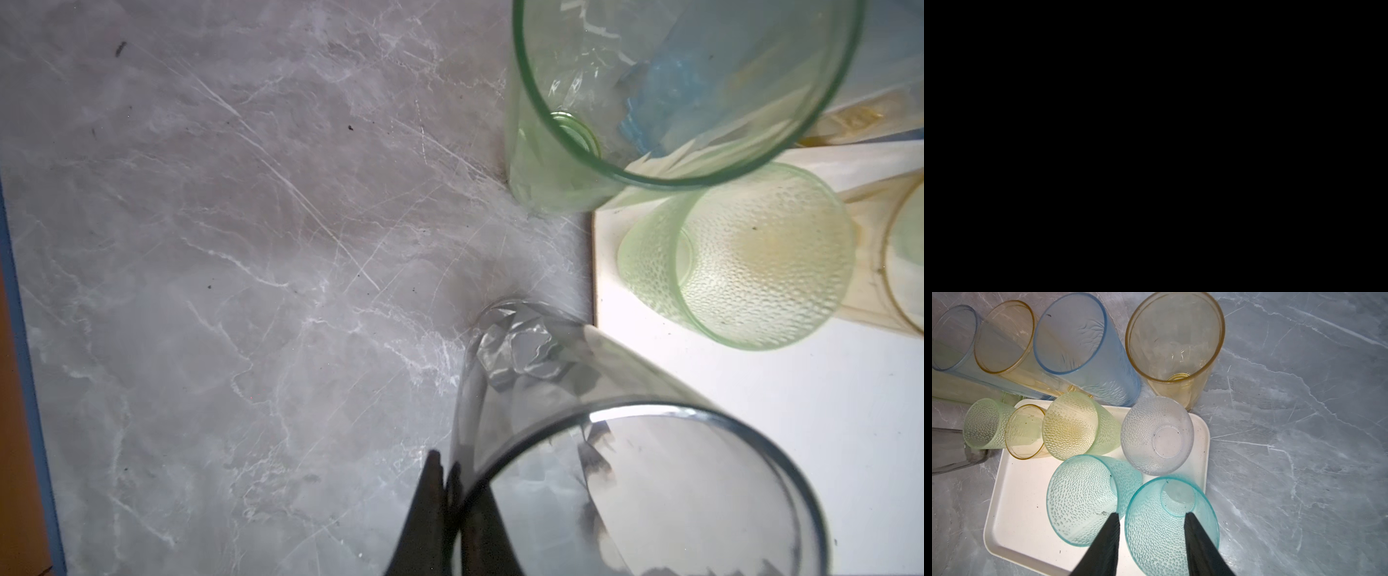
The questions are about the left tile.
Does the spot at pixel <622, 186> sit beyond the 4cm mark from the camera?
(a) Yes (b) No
(a) Yes
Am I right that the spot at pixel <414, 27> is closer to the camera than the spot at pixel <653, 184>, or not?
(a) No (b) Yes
(a) No
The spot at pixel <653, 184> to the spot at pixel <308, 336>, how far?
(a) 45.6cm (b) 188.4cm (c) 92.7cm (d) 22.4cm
(d) 22.4cm
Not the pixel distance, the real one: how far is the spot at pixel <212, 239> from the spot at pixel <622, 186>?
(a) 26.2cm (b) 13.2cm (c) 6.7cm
(a) 26.2cm
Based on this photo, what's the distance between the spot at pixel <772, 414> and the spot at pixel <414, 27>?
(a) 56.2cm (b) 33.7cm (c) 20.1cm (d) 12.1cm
(b) 33.7cm
